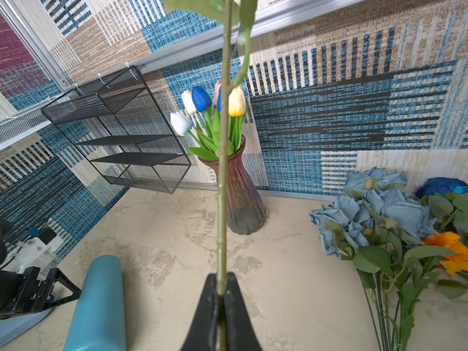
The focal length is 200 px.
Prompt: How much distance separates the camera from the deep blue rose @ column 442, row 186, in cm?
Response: 39.0 cm.

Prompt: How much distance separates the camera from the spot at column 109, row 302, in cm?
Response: 36.6 cm.

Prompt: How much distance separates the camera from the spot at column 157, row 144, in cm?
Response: 68.1 cm.

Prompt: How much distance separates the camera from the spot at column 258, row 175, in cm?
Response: 59.1 cm.

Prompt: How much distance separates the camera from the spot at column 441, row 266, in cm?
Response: 33.9 cm.

